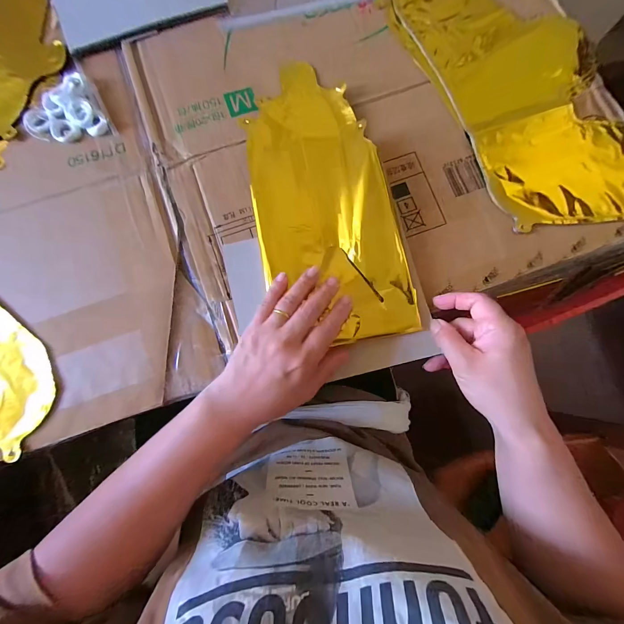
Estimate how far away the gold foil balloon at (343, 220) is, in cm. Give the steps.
Edges: (285, 66), (354, 342)
True size: about 29.9 cm
Apparent size = sqrt((354 - 285)^2 + (342 - 66)^2) = 284 px
Focal length: about 300 px
Distance = focal length * true size / apparent size = 300 * 29.9 / 284 = 31.6 cm
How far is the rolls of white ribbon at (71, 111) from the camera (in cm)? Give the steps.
Edges: (23, 129), (92, 92)
True size: about 8.7 cm
Apparent size = sqrt((92 - 23)^2 + (129 - 92)^2) = 78 px
Distance = focal length * true size / apparent size = 300 * 8.7 / 78 = 33.5 cm
